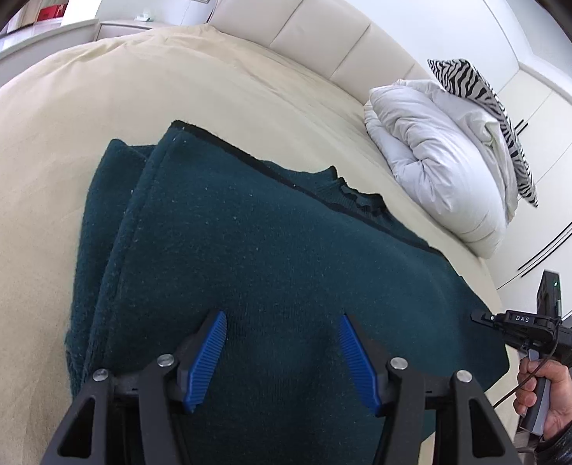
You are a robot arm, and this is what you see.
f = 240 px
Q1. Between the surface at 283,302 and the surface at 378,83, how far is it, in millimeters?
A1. roughly 1600 millimeters

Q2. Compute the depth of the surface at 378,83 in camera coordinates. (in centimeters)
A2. Roughly 122.6 centimeters from the viewpoint.

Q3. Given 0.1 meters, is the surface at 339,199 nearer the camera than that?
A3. no

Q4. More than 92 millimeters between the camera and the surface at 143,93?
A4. yes

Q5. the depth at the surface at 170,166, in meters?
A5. Maybe 0.131 meters.

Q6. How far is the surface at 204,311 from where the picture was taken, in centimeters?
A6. Roughly 9.9 centimeters from the viewpoint.

